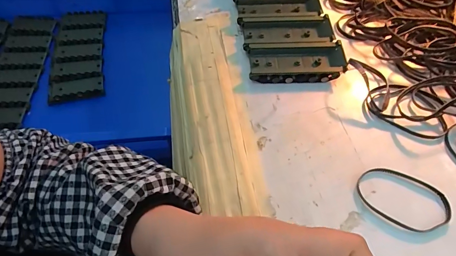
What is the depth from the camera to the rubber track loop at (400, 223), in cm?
25.1
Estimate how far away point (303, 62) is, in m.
0.320
